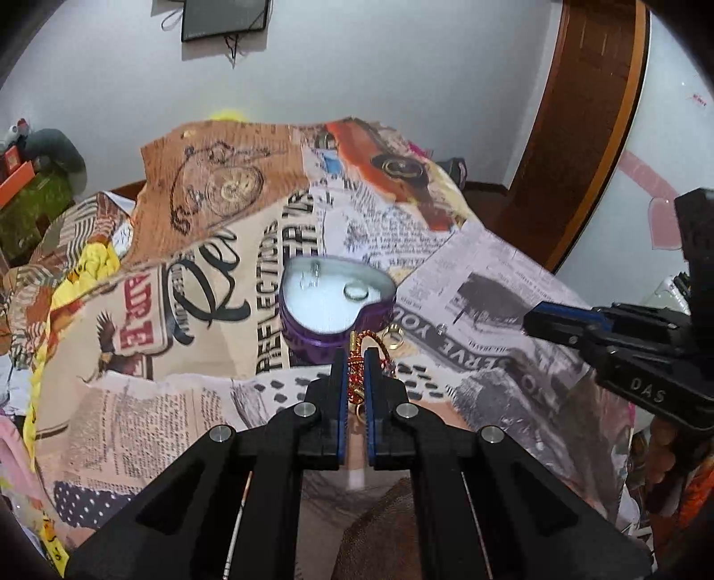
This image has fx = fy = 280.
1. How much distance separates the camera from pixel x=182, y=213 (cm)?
44.9 centimeters.
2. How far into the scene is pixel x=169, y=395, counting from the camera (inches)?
6.2 inches.
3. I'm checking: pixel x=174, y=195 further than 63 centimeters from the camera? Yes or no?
No.
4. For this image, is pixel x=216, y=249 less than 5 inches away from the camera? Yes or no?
No.
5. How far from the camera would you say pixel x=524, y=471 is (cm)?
4.9 centimeters.
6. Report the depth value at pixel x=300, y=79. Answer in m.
1.048 meters.
